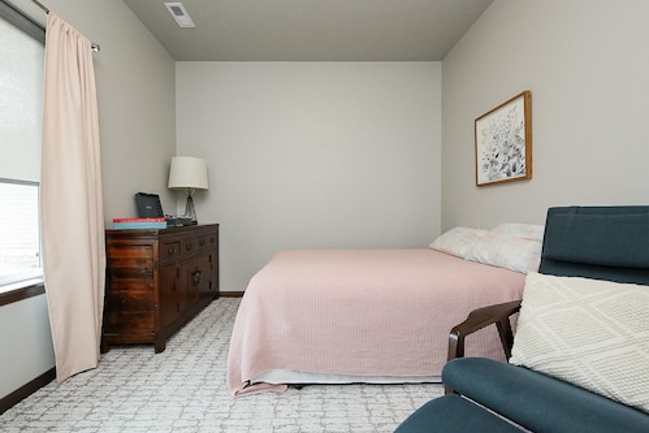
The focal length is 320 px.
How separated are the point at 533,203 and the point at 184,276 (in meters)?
2.86

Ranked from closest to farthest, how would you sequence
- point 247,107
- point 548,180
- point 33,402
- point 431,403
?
point 431,403 < point 33,402 < point 548,180 < point 247,107

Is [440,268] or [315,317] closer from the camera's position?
[315,317]

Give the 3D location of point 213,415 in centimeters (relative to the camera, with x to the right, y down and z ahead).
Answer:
(-57, 102, 162)

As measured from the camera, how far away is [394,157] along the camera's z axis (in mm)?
4010

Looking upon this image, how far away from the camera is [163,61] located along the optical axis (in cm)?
354

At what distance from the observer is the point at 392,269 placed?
221 centimetres

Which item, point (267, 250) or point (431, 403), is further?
point (267, 250)

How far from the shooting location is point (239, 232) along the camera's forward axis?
156 inches

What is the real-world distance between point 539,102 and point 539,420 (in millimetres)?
2136

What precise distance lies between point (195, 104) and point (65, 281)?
8.60ft

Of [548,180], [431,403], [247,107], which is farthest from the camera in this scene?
[247,107]

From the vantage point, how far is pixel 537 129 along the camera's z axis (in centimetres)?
239

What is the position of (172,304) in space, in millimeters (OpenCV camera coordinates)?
(-1236, 714, 2561)

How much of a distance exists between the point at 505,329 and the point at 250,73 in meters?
3.70

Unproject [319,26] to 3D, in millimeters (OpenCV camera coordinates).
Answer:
(-62, -1848, 3181)

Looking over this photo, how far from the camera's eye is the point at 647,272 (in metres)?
1.35

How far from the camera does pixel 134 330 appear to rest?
2.32 m

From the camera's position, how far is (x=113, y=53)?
104 inches

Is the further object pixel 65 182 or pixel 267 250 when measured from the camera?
pixel 267 250

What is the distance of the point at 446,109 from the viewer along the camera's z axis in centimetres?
390

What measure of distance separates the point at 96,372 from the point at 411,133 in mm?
3802

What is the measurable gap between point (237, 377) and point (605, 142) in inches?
95.9
